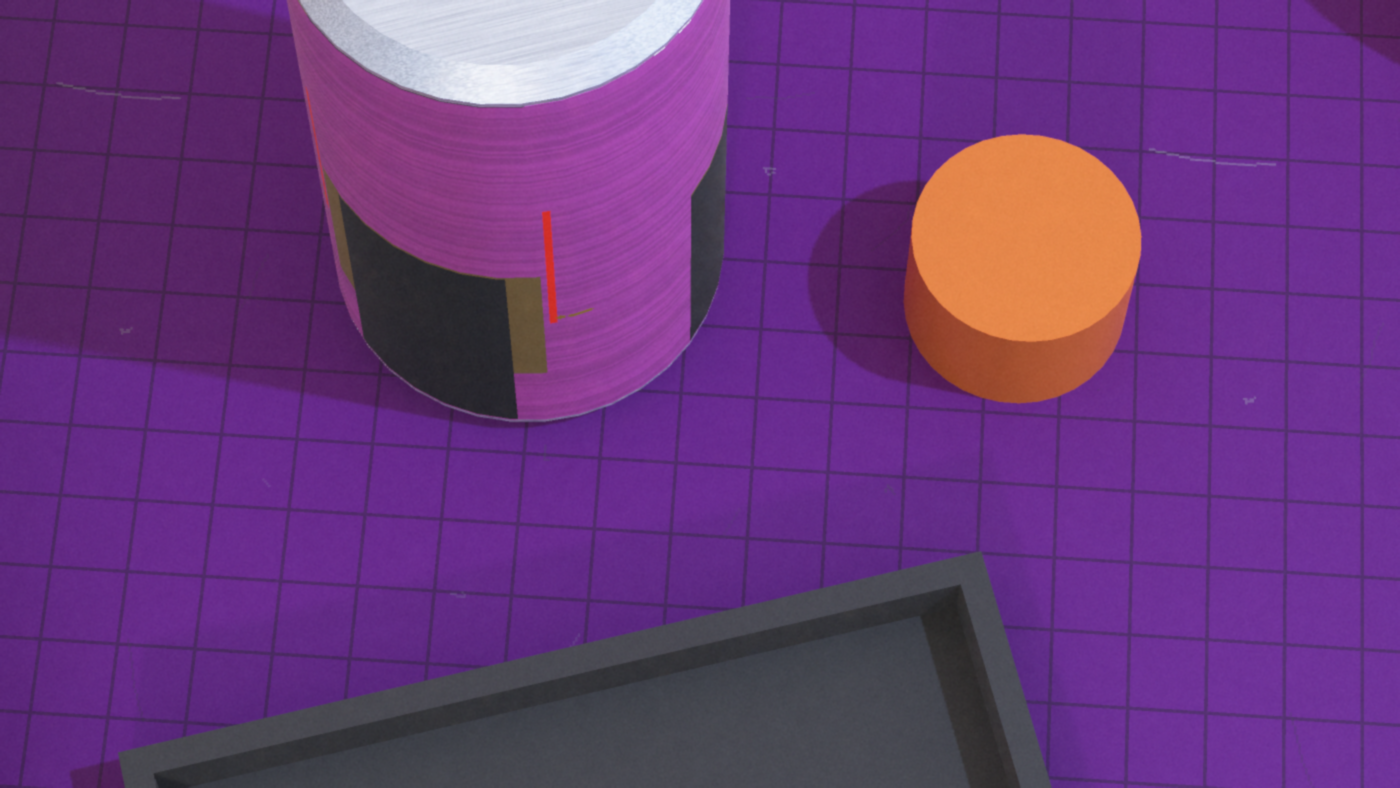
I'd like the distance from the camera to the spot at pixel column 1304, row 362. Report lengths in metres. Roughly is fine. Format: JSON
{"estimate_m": 0.67}

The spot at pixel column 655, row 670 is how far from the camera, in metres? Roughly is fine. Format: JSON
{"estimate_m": 0.64}

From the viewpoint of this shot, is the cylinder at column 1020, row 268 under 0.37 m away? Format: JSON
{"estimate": false}

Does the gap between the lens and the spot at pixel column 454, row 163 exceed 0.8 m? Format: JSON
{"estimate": false}

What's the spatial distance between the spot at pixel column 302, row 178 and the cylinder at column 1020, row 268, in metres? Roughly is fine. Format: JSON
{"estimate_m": 0.13}

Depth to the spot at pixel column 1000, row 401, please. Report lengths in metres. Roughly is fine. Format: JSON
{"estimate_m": 0.67}

